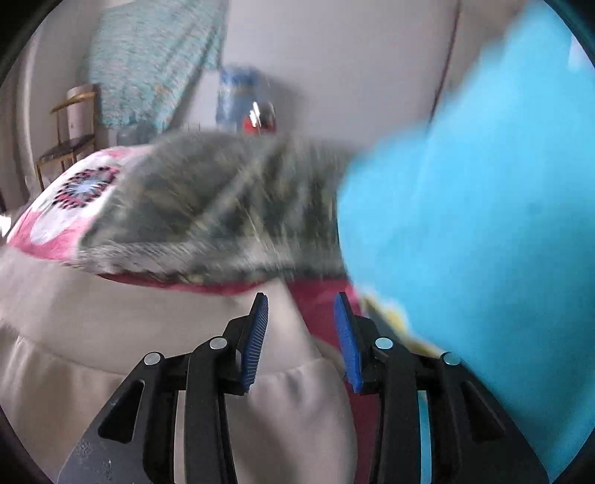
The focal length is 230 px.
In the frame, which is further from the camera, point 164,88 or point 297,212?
point 164,88

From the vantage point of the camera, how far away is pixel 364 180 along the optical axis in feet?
0.448

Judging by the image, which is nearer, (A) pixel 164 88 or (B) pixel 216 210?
(B) pixel 216 210

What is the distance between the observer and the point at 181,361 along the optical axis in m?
0.069

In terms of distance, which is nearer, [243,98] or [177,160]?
[177,160]

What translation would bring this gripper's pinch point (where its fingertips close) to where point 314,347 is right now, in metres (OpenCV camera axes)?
(0.006, 0.036, 0.018)

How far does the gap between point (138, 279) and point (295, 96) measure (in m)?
1.461

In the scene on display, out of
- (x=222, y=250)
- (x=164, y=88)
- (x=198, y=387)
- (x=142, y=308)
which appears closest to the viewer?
(x=198, y=387)

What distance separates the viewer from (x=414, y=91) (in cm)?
121.7

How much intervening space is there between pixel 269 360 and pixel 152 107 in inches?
70.17

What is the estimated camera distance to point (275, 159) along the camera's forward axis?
0.952 feet

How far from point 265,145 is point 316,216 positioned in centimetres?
14.3

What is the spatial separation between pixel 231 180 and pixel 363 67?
4.800 ft

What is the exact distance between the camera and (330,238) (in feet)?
0.883

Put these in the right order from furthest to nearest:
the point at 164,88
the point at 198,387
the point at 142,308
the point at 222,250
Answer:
the point at 164,88 > the point at 222,250 > the point at 142,308 > the point at 198,387

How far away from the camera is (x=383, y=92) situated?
123.8 cm

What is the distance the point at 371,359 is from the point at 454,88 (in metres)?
1.913

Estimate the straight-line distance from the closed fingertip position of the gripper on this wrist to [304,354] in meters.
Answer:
0.041

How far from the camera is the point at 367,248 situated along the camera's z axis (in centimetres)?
12.7

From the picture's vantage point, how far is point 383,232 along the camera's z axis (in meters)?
0.114

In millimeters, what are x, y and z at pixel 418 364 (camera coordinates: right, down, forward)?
(40, 42, 65)

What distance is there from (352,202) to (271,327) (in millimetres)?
104

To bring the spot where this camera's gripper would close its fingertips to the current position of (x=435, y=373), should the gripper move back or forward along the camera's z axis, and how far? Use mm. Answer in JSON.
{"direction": "back", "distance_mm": 70}

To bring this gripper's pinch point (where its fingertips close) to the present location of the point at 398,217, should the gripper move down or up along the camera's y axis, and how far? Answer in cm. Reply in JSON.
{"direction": "up", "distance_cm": 4.9}

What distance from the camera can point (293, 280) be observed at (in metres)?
0.218

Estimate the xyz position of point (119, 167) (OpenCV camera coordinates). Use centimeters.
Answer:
(-33.6, -13.8, 29.8)

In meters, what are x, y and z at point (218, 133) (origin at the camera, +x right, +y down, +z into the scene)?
(-0.140, -0.179, 0.323)
